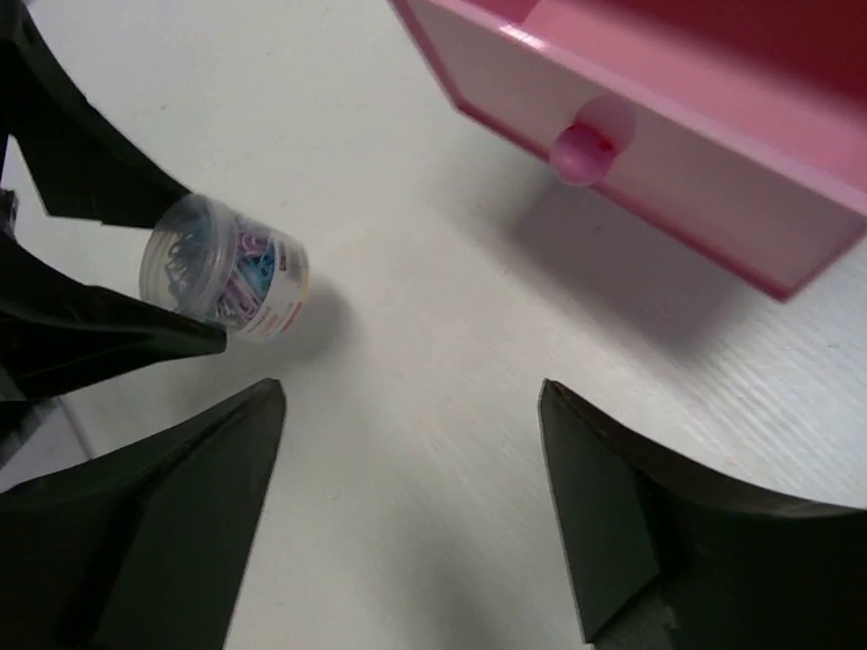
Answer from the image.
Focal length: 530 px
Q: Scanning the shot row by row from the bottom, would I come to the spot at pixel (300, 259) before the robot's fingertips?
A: No
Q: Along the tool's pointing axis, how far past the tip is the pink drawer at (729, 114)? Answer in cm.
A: 9.7cm
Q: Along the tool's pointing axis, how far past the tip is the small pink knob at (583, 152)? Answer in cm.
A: 6.2cm
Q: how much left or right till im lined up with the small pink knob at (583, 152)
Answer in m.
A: Right: 0.051m
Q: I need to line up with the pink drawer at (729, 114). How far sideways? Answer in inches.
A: Right: 4.4in
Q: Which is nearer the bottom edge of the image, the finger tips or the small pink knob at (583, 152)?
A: The finger tips
